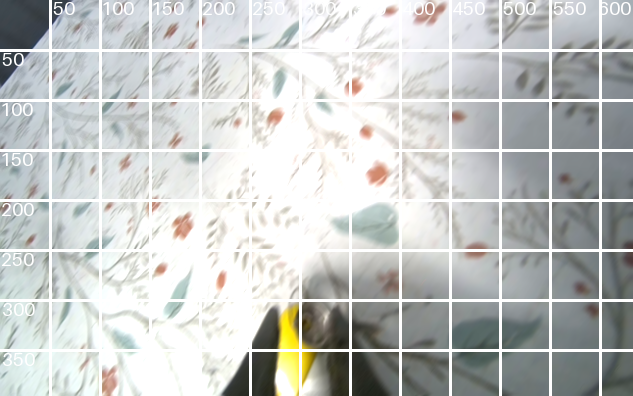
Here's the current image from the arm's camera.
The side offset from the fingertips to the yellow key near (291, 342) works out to 0.2 in to the left.
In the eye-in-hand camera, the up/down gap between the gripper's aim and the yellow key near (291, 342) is 0.7 in down.
